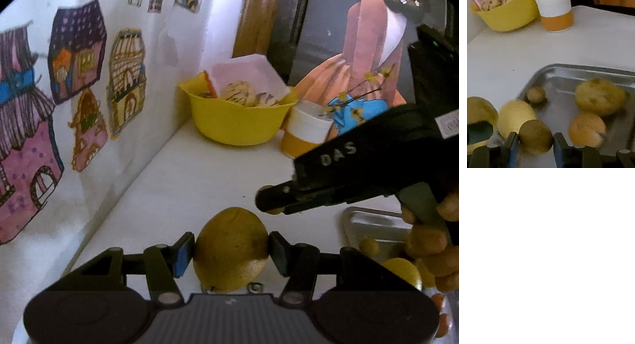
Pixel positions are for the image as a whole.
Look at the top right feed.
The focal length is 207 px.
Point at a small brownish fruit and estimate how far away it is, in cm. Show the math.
Position in the image: (535, 136)
Opposite edges: (533, 119), (538, 154)
Size in pixels = √((538 - 533)² + (154 - 119)²) = 35 px
Actual size ≈ 2.6 cm
Depth = focal length · actual size / size in pixels = 207 · 2.6 / 35 = 15.4 cm
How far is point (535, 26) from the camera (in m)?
0.538
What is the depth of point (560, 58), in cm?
41.4
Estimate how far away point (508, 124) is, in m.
0.267
